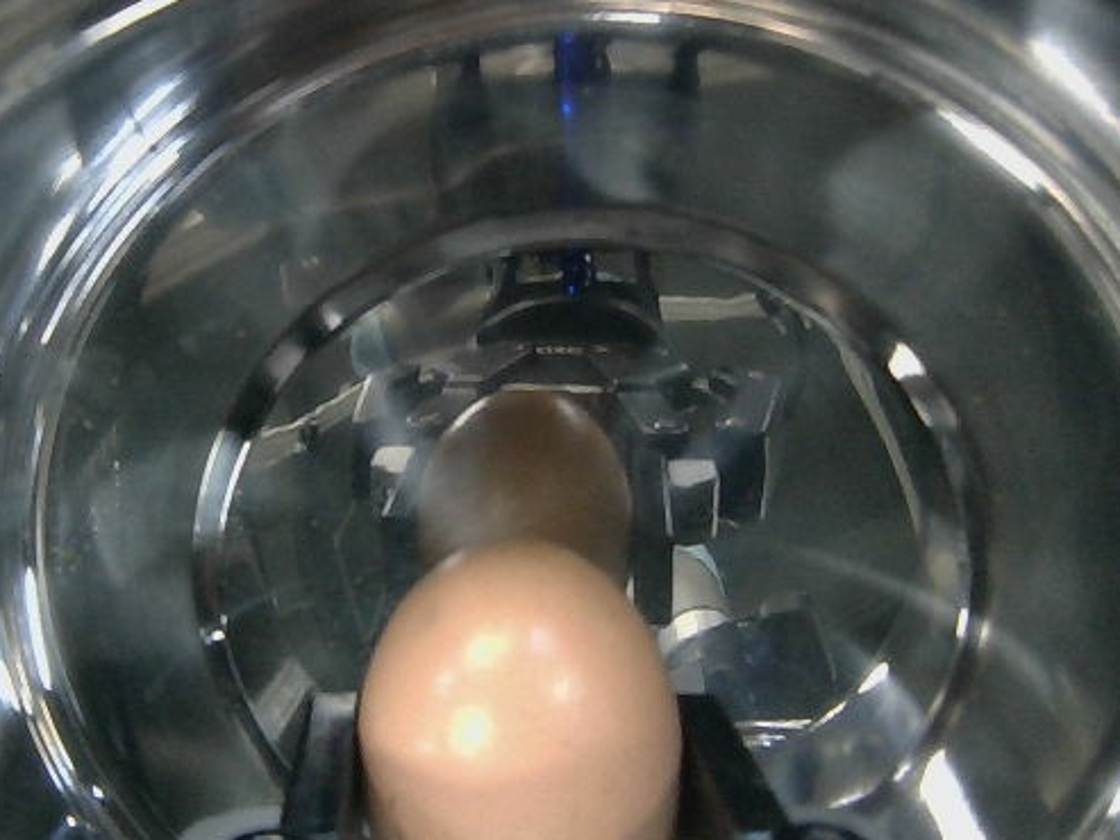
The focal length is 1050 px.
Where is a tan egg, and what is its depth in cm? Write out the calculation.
Location: (519, 707)
Opposite edges: (360, 732), (680, 732)
Size in the image = 680 - 360 = 320 px
Actual size ≈ 4.1 cm
Distance from the camera = focal length * actual size / size in the image = 1050 * 4.1 / 320 = 13.5 cm
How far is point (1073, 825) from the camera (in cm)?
17.1
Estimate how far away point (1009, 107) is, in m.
0.140
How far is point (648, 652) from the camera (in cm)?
13.8
